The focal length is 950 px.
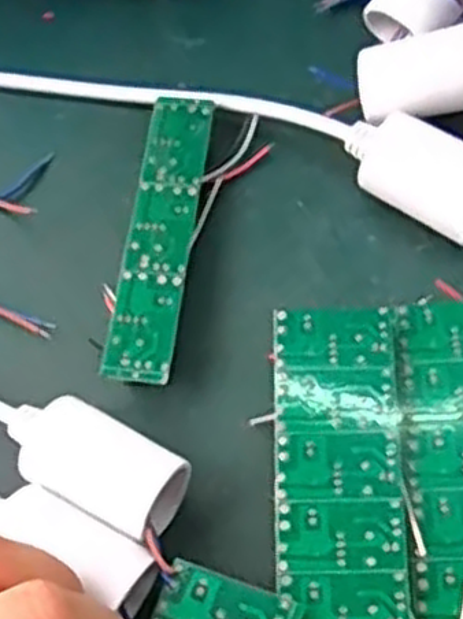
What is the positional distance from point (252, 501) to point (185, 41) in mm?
186

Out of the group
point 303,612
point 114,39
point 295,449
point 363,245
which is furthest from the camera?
point 114,39

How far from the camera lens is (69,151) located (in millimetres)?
348

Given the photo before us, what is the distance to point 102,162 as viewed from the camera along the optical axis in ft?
1.13

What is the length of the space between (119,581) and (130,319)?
85mm

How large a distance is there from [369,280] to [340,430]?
6.6 cm

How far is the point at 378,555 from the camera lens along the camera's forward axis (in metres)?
0.26

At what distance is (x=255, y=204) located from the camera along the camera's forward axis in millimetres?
337

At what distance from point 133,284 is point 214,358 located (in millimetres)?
35

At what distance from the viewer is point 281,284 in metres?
0.32

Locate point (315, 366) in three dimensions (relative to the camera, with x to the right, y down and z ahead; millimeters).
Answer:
(25, 17, 284)

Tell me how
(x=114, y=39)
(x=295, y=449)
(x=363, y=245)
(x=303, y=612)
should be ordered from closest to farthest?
(x=303, y=612)
(x=295, y=449)
(x=363, y=245)
(x=114, y=39)

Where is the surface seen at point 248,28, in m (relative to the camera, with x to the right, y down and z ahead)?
(0.007, -0.108, 0.378)

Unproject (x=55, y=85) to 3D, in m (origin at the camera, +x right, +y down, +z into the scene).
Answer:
(-0.065, -0.082, 0.359)

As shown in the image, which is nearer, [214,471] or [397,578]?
[397,578]

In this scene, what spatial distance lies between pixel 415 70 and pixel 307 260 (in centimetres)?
7.6

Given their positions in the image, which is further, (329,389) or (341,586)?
(329,389)

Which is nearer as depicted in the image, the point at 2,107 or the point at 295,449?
the point at 295,449

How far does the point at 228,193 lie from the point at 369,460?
11.5 cm

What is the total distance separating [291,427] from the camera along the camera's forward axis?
0.909ft

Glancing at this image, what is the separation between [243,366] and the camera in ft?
1.00

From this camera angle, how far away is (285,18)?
0.38 meters

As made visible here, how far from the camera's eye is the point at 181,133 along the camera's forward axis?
336mm
